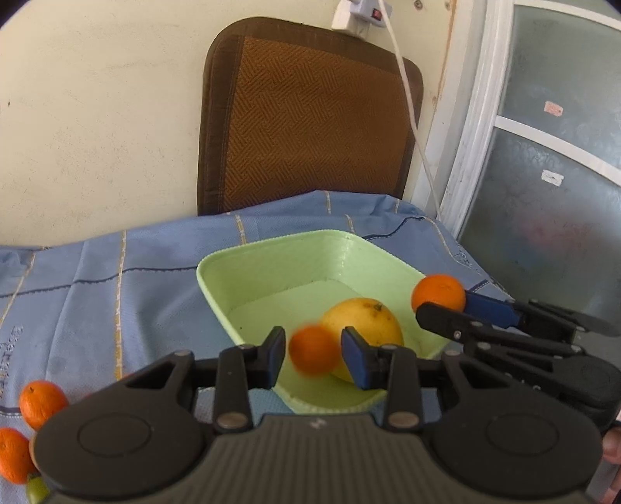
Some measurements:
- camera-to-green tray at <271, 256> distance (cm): 27.7
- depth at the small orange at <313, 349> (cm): 14.7
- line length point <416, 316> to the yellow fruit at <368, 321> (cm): 3.4
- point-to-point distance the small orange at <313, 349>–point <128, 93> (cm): 36.1
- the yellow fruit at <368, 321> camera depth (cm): 18.6
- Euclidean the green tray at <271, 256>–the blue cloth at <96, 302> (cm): 19.1
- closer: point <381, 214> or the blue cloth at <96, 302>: blue cloth at <96, 302>
